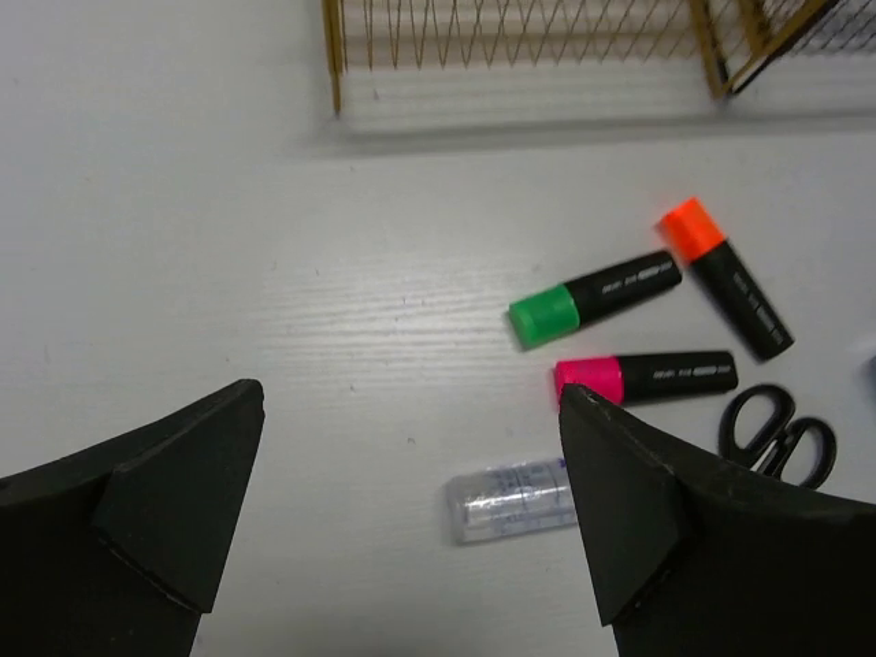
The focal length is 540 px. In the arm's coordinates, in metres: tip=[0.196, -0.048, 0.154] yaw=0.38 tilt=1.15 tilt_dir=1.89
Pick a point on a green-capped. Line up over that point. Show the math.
Green-capped: pixel (545, 315)
Spot straight below the gripper: (385, 433)
Gap right in the picture ≈ 0.085 m
Gap up in the picture ≈ 0.063 m
Picture right, in the arm's axes = (cos(yaw), sin(yaw)) = (cos(0.38), sin(0.38)) = (0.929, 0.371)
Picture up, in the arm's axes = (-sin(yaw), cos(yaw)) = (-0.371, 0.929)
Move = gap right × picture right + gap up × picture up = 0.085 × (0.929, 0.371) + 0.063 × (-0.371, 0.929) = (0.056, 0.090) m
Target = tip + move = (0.196, -0.048) + (0.056, 0.090) = (0.252, 0.042) m
Distance to move = √(0.056² + 0.090²) = 0.106 m
Lined up before the move (within 0.02 m)? 0.106 ≥ 0.02, so no
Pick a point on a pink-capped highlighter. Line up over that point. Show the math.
Pink-capped highlighter: pixel (637, 377)
Spot straight below the gripper: (385, 433)
Gap right in the picture ≈ 0.136 m
Gap up in the picture ≈ 0.031 m
Picture right, in the arm's axes = (cos(yaw), sin(yaw)) = (cos(0.38), sin(0.38)) = (0.929, 0.371)
Picture up, in the arm's axes = (-sin(yaw), cos(yaw)) = (-0.371, 0.929)
Move = gap right × picture right + gap up × picture up = 0.136 × (0.929, 0.371) + 0.031 × (-0.371, 0.929) = (0.115, 0.079) m
Target = tip + move = (0.196, -0.048) + (0.115, 0.079) = (0.311, 0.031) m
Distance to move = √(0.115² + 0.079²) = 0.140 m
Lined up before the move (within 0.02 m)? 0.140 ≥ 0.02, so no
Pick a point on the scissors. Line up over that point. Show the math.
Scissors: pixel (768, 452)
Spot straight below the gripper: (385, 433)
Gap right in the picture ≈ 0.217 m
Gap up in the picture ≈ -0.009 m
Picture right, in the arm's axes = (cos(yaw), sin(yaw)) = (cos(0.38), sin(0.38)) = (0.929, 0.371)
Picture up, in the arm's axes = (-sin(yaw), cos(yaw)) = (-0.371, 0.929)
Move = gap right × picture right + gap up × picture up = 0.217 × (0.929, 0.371) + (-0.009) × (-0.371, 0.929) = (0.205, 0.072) m
Target = tip + move = (0.196, -0.048) + (0.205, 0.072) = (0.401, 0.024) m
Distance to move = √(0.205² + 0.072²) = 0.217 m
Lined up before the move (within 0.02 m)? 0.217 ≥ 0.02, so no
